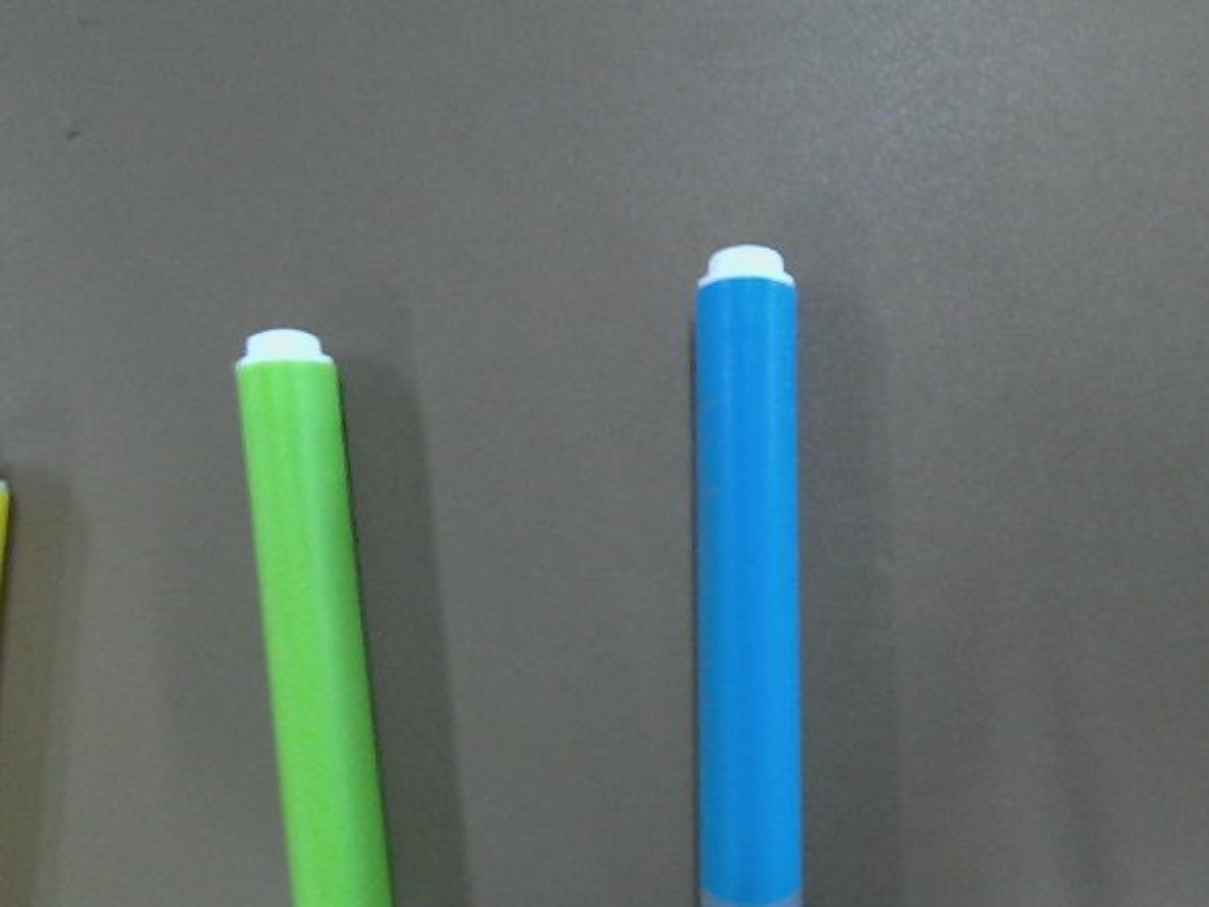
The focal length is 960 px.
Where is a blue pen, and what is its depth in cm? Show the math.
Pixel: (751, 601)
Endpoints: (699, 611), (797, 610)
Span in pixels = sqrt((797 - 699)^2 + (611 - 610)^2) = 98 px
True span: about 1.4 cm
Distance from the camera = focal length * true span / span in pixels = 960 * 1.4 / 98 = 13.7 cm
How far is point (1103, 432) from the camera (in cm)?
15.0
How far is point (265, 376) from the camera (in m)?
0.155
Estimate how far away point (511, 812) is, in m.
0.162
